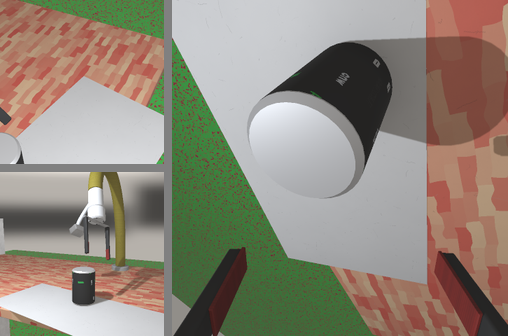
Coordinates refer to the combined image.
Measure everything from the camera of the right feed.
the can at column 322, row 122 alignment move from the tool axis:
left: 0.009 meters, then up: 0.064 meters
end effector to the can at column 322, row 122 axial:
0.023 meters
